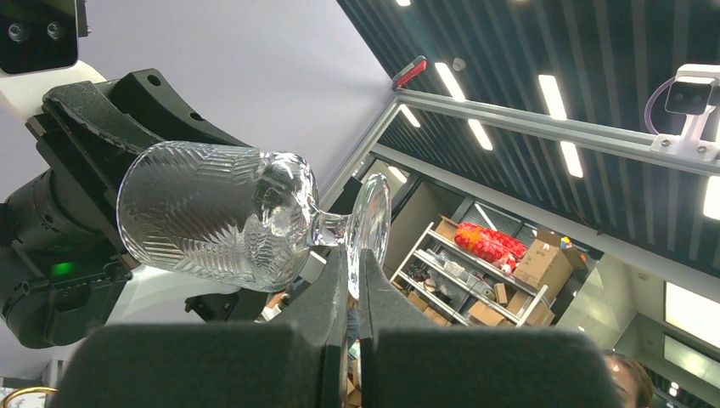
Input: What's the distance between the spot at pixel <430, 152> and the spot at pixel <575, 316> in meters?
Output: 2.69
Input: Depth of the spot at pixel <194, 16> from the viewer in meters?
Output: 0.66
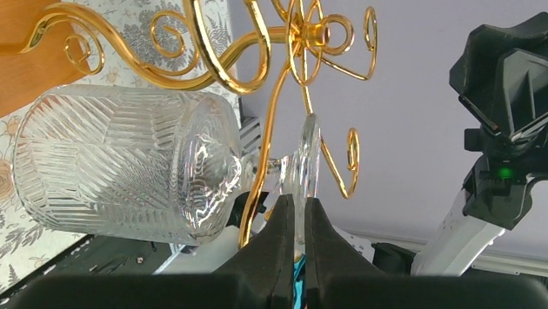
Input: What's the distance between the spot at pixel <511, 247> and the spot at pixel <500, 304> in meters?
Output: 0.95
Input: Depth of the spot at pixel <511, 247> from the viewer in meters?
Output: 0.80
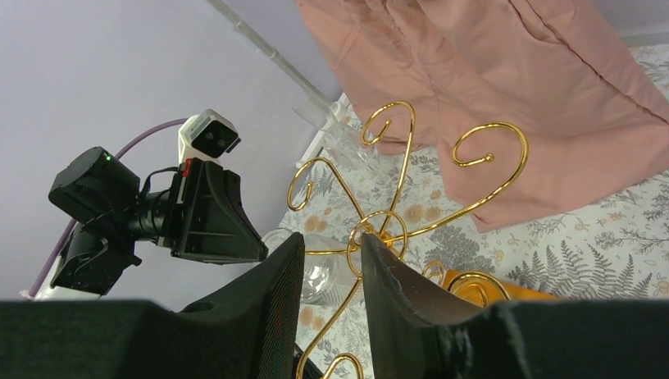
Input: What's the distance between the spot at pixel <594, 91> and the spot at pixel <21, 17> in meters?
Output: 0.86
Input: Depth of the spot at pixel <61, 116> from the viewer in meters?
Output: 0.66
